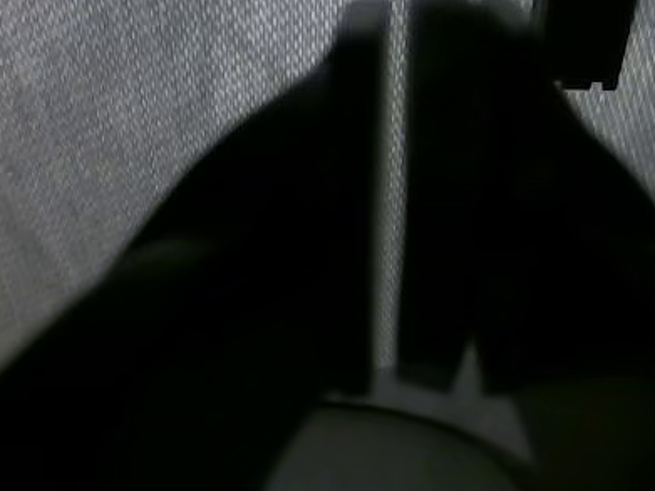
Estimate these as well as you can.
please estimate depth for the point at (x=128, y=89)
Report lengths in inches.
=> Roughly 32.8 inches.
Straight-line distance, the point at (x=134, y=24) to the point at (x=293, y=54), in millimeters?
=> They're about 136 millimeters apart.
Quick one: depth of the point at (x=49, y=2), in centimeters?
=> About 77.4 centimeters from the camera.
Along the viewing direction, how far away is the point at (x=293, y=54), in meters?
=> 0.783 meters or so.
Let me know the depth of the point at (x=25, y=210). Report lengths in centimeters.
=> The camera is 97.0 centimeters from the point at (x=25, y=210).
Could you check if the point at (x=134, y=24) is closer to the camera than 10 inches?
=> No.
